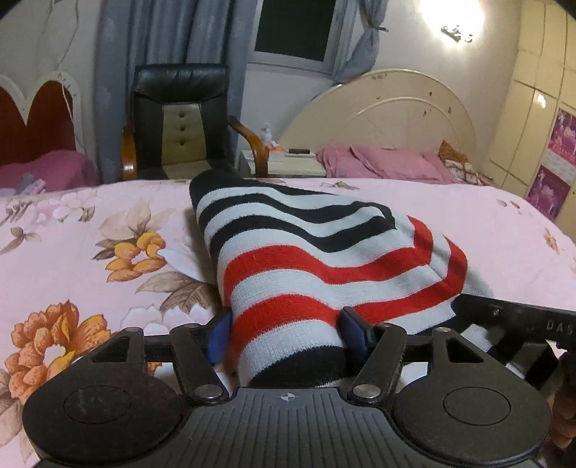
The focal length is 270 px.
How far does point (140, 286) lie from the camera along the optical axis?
18.9 centimetres

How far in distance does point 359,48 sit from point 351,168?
762 millimetres

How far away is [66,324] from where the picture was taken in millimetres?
147

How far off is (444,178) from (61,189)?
7.538 feet

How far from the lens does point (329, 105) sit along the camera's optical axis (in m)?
1.449

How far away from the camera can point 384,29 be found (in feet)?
3.677

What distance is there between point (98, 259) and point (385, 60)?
181.8cm

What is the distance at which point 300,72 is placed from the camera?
1.342m

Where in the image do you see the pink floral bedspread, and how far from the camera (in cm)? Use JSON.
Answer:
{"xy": [89, 234], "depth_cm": 21.6}

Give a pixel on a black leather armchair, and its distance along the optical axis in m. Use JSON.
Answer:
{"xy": [179, 119], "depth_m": 1.022}

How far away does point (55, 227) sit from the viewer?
0.211 metres

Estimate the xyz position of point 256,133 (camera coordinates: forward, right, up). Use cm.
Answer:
(148.9, -18.4, 69.8)

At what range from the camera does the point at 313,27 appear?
1.192m

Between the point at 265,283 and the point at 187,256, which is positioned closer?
the point at 265,283

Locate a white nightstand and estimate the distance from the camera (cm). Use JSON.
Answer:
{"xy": [284, 162], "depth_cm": 145.0}

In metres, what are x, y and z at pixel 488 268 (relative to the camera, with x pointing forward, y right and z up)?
(0.279, 0.257, -0.022)

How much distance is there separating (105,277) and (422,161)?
201.1cm

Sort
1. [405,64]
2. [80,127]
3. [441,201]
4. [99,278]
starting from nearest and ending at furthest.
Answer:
[99,278]
[441,201]
[80,127]
[405,64]

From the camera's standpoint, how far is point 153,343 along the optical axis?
0.284ft

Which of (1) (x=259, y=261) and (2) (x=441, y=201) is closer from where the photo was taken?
(1) (x=259, y=261)

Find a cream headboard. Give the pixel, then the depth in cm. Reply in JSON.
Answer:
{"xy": [396, 111], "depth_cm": 155.6}
